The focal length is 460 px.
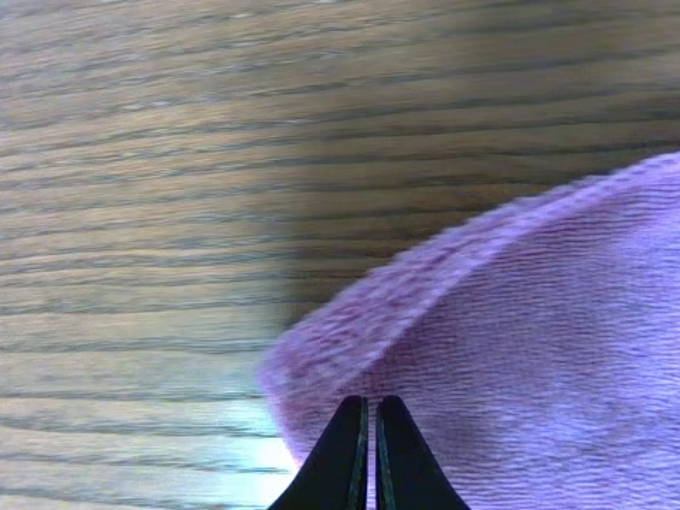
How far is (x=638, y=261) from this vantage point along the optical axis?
8.2 centimetres

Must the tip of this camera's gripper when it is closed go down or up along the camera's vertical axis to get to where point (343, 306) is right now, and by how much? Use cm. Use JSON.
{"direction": "up", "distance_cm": 2.3}

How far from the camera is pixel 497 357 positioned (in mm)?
88

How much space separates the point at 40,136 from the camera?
0.390 feet

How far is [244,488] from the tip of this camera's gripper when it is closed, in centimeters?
4.3

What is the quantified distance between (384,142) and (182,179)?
1.94 inches

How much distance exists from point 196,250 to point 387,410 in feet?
0.20

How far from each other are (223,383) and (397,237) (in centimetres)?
5.6

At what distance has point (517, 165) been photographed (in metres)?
0.10

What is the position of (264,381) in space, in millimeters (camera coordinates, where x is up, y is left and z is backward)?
(-30, 18, -112)

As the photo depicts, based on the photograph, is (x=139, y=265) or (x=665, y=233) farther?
(x=139, y=265)

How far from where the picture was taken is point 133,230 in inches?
4.57

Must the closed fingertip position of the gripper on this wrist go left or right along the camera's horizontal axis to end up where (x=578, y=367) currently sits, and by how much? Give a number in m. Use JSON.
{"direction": "right", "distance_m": 0.040}

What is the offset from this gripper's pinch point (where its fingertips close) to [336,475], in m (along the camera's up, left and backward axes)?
(0.004, 0.006, 0.033)

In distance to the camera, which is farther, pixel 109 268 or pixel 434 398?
pixel 109 268

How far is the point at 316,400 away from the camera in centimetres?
10.1

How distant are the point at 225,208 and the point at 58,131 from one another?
4.8 cm

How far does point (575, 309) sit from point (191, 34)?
0.10 metres

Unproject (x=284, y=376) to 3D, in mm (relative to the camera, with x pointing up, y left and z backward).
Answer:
(-28, 13, -107)

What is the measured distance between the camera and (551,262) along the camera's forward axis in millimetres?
86

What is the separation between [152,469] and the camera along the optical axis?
0.396 feet

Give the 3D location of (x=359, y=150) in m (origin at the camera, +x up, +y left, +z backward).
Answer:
(0.023, -0.004, -0.103)

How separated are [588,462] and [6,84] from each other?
6.26 inches

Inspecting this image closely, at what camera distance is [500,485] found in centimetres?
8.9
